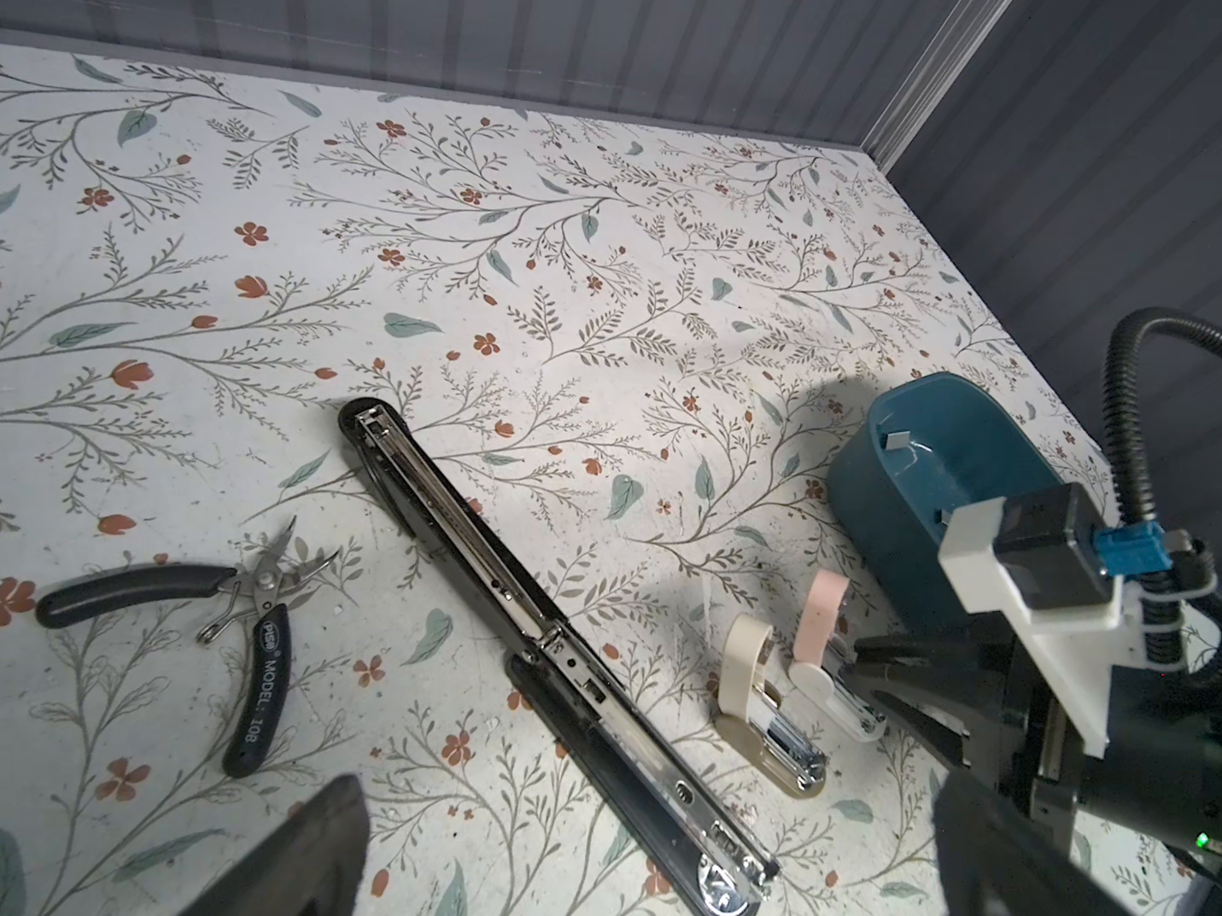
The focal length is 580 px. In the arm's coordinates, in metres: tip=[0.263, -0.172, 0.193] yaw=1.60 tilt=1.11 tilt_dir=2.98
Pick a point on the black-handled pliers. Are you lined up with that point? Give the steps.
Black-handled pliers: at (88, 598)
Where the gripper would land if it went straight down: (485, 871)
Error right in the picture ≈ -0.162 m
Error up in the picture ≈ 0.080 m
Picture right, in the arm's axes = (cos(yaw), sin(yaw)) = (cos(1.60), sin(1.60)) = (-0.029, 1.000)
Picture up, in the arm's axes = (-sin(yaw), cos(yaw)) = (-1.000, -0.029)
Move = error right · picture right + error up · picture up = -0.162 · (-0.029, 1.000) + 0.080 · (-1.000, -0.029) = (-0.075, -0.164) m
New position = tip + move = (0.263, -0.172) + (-0.075, -0.164) = (0.188, -0.336) m
Distance to move = √((-0.075)² + (-0.164)²) = 0.180 m
Lined up (within 0.02 m)? 0.180 ≥ 0.02, so no
